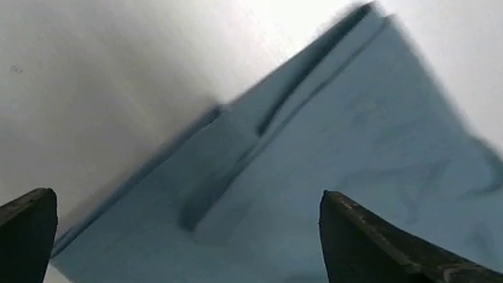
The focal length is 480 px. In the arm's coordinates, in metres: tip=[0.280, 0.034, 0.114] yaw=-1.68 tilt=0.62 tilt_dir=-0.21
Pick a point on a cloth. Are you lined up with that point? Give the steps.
Cloth: at (200, 258)
Spot straight below the gripper: (179, 126)
Gap right in the image: about 0.011 m
Gap up in the image: about -0.078 m
Image right, in the arm's axes = (cos(yaw), sin(yaw)) = (cos(-1.68), sin(-1.68)) = (-0.109, -0.994)
Image up, in the arm's axes = (-sin(yaw), cos(yaw)) = (0.994, -0.109)
Move = gap right * image right + gap up * image up = 0.011 * (-0.109, -0.994) + (-0.078) * (0.994, -0.109) = (-0.079, -0.002) m
New position = tip + move = (0.280, 0.034) + (-0.079, -0.002) = (0.201, 0.032) m
Length of the move = sqrt((-0.079)^2 + (-0.002)^2) = 0.079 m
Lined up (within 0.02 m)? 0.079 >= 0.02, so no
